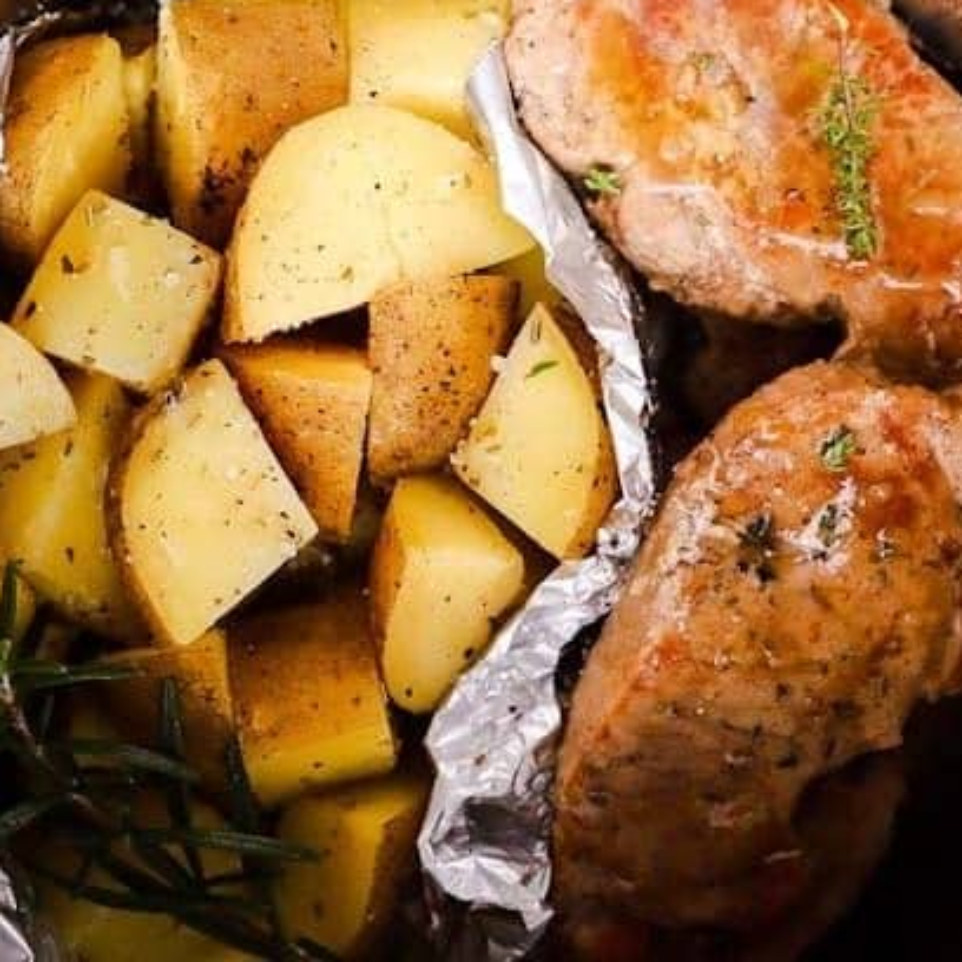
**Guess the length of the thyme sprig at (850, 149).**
3.8 cm

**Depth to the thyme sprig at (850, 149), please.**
43.8 cm

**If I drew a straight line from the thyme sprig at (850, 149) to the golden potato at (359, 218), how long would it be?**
7.4 cm

